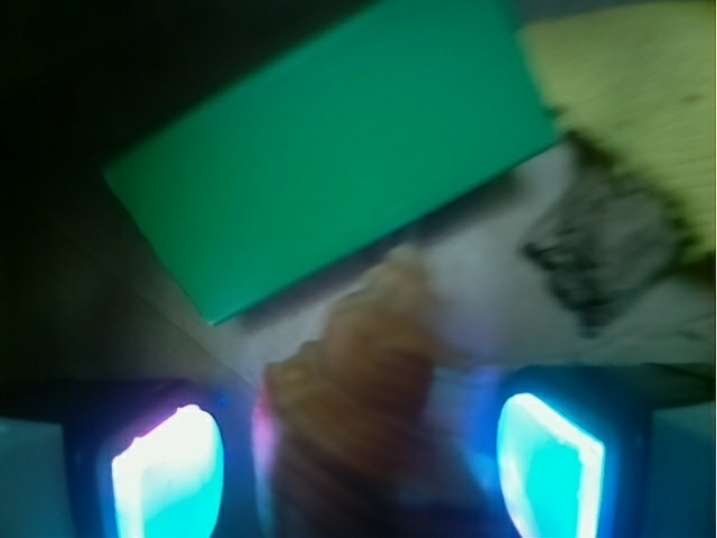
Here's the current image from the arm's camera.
(1) Find the depth of the surface at column 454, row 226.
Solution: 2.7 inches
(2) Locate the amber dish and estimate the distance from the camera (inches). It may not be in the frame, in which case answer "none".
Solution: none
(3) The shell at column 353, row 382 from the surface at column 35, row 239, distance? It may not be in the frame, in which case answer "none".
Solution: 3.0 inches
(4) Determine whether the surface at column 27, row 90 is positioned at a distance of less than 2 inches from the camera.
Solution: no
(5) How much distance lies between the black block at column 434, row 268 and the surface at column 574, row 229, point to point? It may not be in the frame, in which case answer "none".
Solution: none
